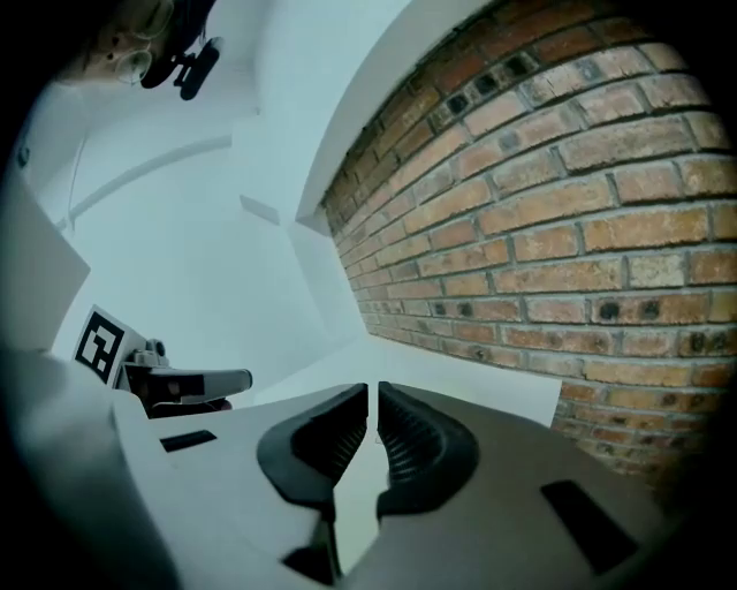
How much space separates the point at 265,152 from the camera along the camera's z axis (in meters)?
0.59

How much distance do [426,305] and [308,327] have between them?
1.919ft

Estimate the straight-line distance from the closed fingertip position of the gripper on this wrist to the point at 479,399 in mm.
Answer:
369

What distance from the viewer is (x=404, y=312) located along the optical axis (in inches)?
24.01

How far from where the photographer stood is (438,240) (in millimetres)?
400

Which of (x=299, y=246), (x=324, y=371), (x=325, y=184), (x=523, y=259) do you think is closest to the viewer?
(x=523, y=259)

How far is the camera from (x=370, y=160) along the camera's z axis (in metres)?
0.47

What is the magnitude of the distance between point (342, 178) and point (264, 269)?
54.3cm

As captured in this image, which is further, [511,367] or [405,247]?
[405,247]

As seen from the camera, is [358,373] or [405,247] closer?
[405,247]

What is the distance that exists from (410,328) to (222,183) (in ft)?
4.03

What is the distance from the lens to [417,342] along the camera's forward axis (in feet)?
2.00

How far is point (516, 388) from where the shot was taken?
11.14 inches

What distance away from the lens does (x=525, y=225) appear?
0.23 metres

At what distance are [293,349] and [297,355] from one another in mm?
36

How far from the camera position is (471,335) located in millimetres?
407

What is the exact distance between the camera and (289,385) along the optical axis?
67.5 centimetres

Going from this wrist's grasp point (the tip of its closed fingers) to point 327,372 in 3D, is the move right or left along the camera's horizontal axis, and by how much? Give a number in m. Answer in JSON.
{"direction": "left", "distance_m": 0.174}

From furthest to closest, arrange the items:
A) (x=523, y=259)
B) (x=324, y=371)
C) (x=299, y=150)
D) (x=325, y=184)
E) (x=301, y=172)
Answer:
1. (x=324, y=371)
2. (x=325, y=184)
3. (x=301, y=172)
4. (x=299, y=150)
5. (x=523, y=259)

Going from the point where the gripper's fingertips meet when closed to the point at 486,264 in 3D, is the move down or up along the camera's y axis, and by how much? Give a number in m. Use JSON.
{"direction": "up", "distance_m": 0.115}

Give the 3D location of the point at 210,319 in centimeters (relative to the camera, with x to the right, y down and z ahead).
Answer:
(-74.5, 11.8, 63.2)

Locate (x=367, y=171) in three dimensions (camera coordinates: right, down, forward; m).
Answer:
(-0.011, -0.399, 0.495)

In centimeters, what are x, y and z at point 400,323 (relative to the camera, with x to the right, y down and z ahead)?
(11.0, 11.1, 65.5)

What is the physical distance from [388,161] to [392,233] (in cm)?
20.9

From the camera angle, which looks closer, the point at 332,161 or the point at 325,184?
the point at 332,161

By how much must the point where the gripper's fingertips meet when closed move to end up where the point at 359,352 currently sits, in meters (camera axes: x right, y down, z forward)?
(-0.044, 0.205, 0.646)

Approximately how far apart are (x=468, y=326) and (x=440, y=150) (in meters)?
0.42
